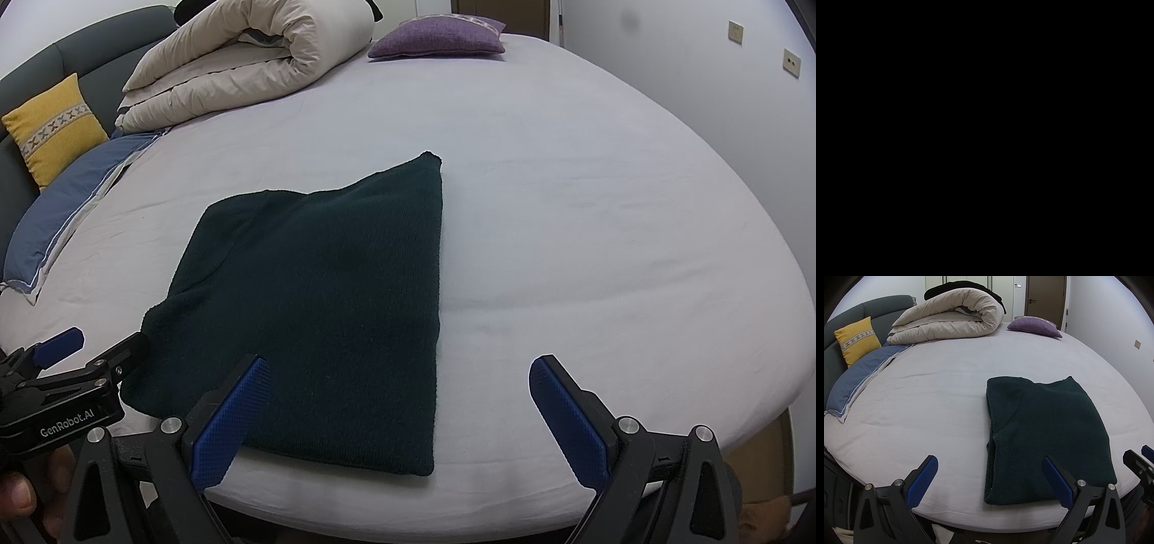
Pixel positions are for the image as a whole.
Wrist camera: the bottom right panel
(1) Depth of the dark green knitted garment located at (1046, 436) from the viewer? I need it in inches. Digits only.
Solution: 6.7
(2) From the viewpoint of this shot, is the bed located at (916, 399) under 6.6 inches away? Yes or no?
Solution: No
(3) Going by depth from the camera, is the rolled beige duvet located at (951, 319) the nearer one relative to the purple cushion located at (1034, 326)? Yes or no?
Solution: Yes
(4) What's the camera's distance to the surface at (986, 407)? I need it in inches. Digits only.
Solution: 10.1
